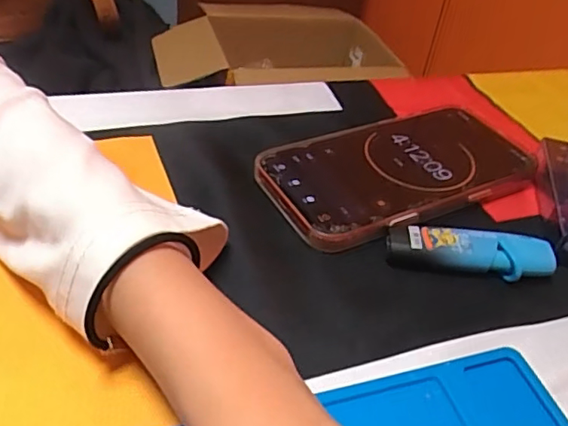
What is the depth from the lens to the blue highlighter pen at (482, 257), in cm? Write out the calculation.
Opposite edges: (386, 244), (556, 262)
Actual size across the view ≈ 8.7 cm
Size in pixels = √((556 - 386)² + (262 - 244)²) = 171 px
Focal length ≈ 560 px
Depth = focal length × actual size / size in pixels = 560 × 8.7 / 171 = 28.5 cm
